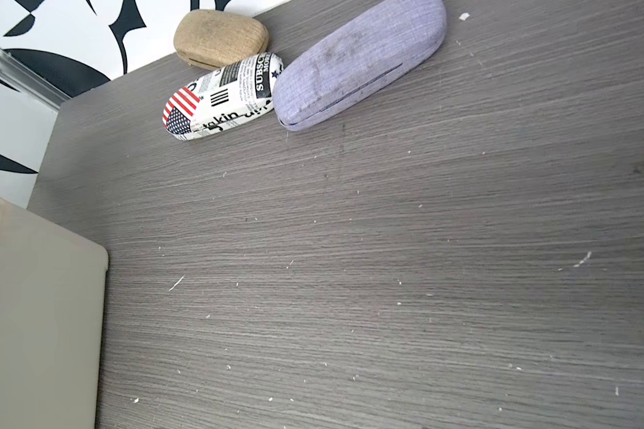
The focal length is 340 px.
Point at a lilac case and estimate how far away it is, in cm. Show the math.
Pixel: (394, 35)
Edges: (340, 28), (378, 89)
Size in pixels = √((378 − 340)² + (89 − 28)²) = 72 px
Real size ≈ 6.1 cm
Distance from the camera = focal length × real size ÷ size in pixels = 340 × 6.1 ÷ 72 = 28.8 cm
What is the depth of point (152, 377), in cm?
35.0
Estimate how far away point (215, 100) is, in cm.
37.3
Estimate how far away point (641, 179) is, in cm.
20.2
